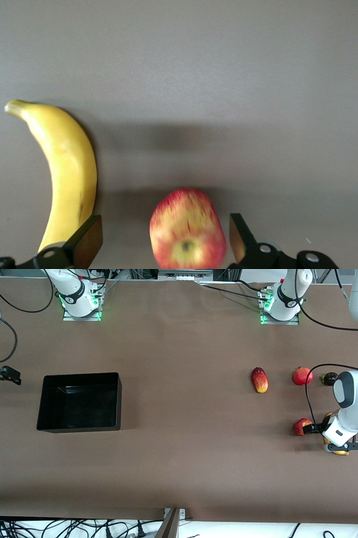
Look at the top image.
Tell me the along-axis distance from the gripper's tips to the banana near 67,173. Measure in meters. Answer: 0.040 meters
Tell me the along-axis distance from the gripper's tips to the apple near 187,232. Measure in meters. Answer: 0.014 meters
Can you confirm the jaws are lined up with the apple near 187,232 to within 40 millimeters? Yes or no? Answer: yes
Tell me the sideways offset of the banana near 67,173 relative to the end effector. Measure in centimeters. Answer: left by 9.6 centimeters
